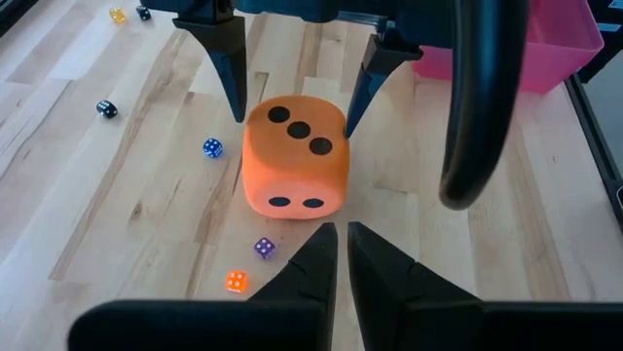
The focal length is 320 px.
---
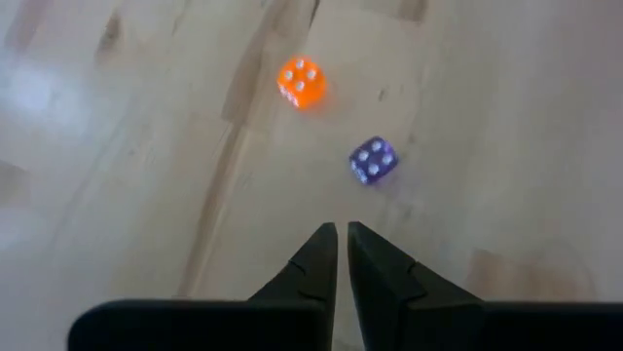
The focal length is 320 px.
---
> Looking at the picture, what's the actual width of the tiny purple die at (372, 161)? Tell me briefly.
It measures about 16 mm.
